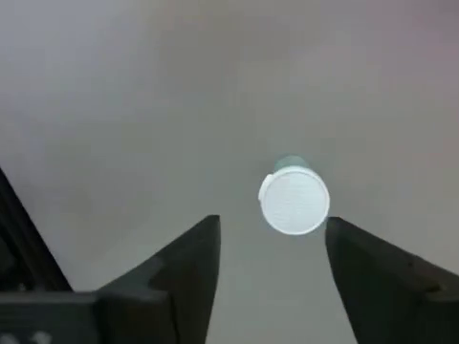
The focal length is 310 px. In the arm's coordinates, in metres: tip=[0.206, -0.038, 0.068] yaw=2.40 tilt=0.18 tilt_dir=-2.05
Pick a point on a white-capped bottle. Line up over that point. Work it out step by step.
White-capped bottle: at (294, 200)
Going straight down, the gripper lands at: (273, 214)
Error right in the image ≈ 0.009 m
Error up in the image ≈ 0.005 m
Image right, in the arm's axes = (cos(yaw), sin(yaw)) = (cos(2.40), sin(2.40)) = (-0.737, 0.675)
Image up, in the arm's axes = (-sin(yaw), cos(yaw)) = (-0.675, -0.737)
Move = error right · image right + error up · image up = 0.009 · (-0.737, 0.675) + 0.005 · (-0.675, -0.737) = (-0.010, 0.002) m
Target = tip + move = (0.206, -0.038) + (-0.010, 0.002) = (0.196, -0.036) m
Length of the move = √((-0.010)² + 0.002²) = 0.010 m
Lined up to begin with (within 0.02 m)? 0.010 < 0.02, so yes
